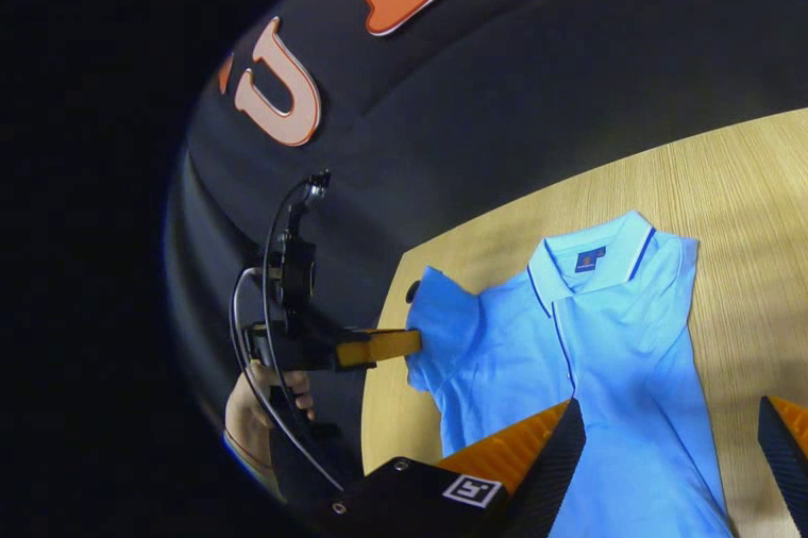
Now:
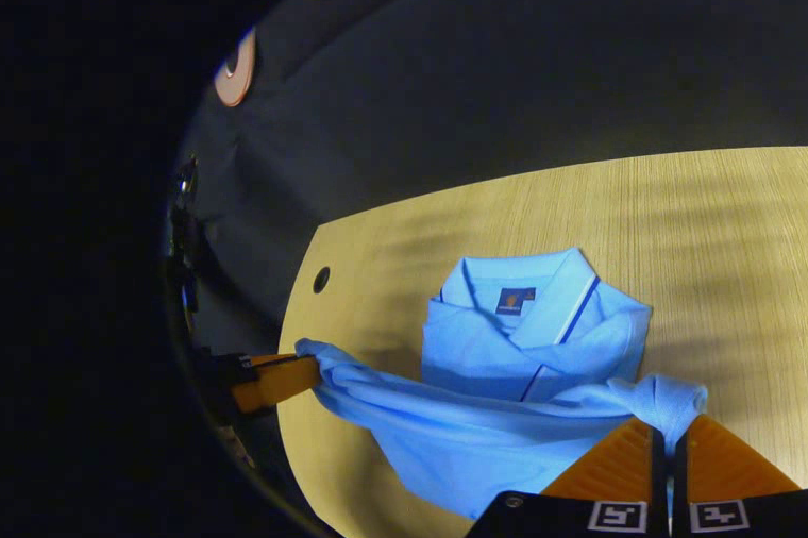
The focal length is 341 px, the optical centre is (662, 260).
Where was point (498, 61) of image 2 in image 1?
[542, 81]
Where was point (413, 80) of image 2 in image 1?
[478, 105]
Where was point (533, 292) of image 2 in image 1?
[603, 250]
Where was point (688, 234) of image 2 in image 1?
[720, 186]
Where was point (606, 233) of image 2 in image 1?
[656, 198]
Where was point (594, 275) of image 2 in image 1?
[650, 226]
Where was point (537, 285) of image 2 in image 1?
[606, 244]
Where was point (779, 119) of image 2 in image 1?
[772, 86]
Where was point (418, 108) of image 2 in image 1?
[486, 127]
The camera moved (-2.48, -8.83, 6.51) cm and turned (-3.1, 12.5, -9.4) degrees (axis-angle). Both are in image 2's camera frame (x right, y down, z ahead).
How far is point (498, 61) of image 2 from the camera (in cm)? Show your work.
In image 1: (542, 81)
Lens distortion: too large to triangulate
Depth by eye ~ 22.0 cm
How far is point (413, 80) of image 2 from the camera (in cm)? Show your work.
In image 1: (478, 105)
Lens distortion: too large to triangulate
Depth by eye ~ 21.1 cm
